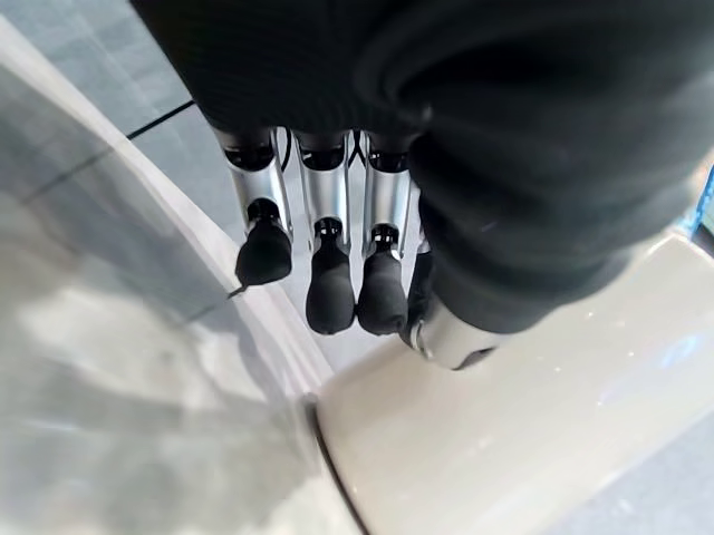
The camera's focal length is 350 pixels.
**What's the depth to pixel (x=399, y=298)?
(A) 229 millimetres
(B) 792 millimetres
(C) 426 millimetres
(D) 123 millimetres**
D

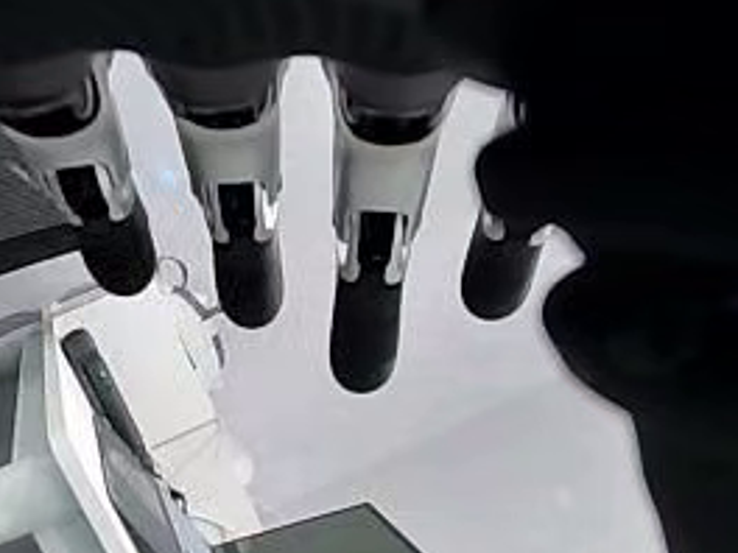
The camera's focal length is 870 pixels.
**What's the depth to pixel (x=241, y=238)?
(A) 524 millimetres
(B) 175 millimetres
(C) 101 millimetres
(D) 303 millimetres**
B

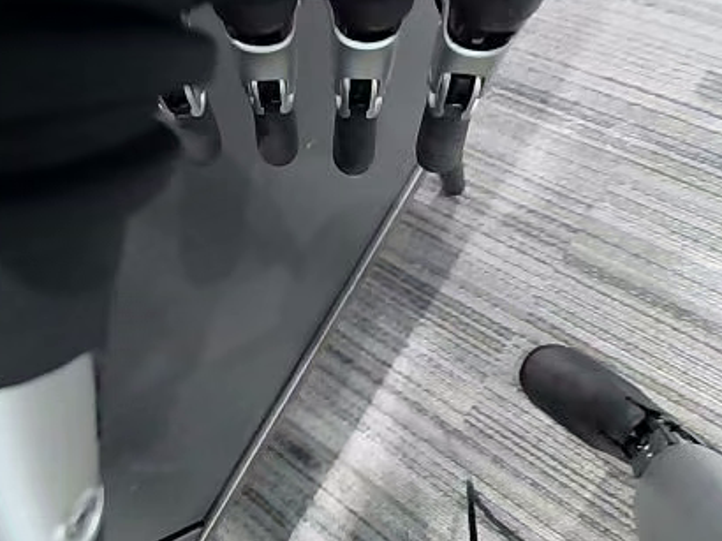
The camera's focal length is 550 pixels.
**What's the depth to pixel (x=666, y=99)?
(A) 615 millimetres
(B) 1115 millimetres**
A

